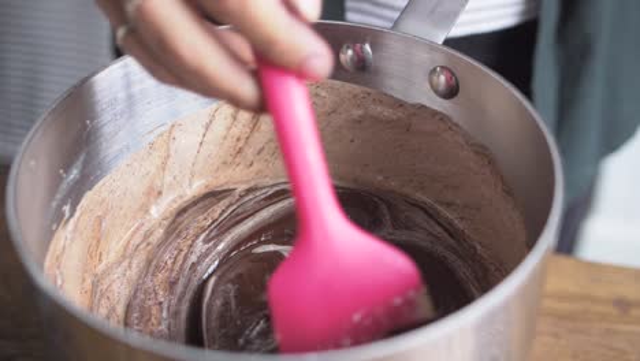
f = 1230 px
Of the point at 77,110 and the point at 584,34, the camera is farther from the point at 584,34.
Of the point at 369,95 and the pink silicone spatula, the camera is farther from the point at 369,95.
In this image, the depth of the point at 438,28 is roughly 19 in.
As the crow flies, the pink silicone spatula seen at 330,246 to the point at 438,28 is 4 in.
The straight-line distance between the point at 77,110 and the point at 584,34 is 11 in.
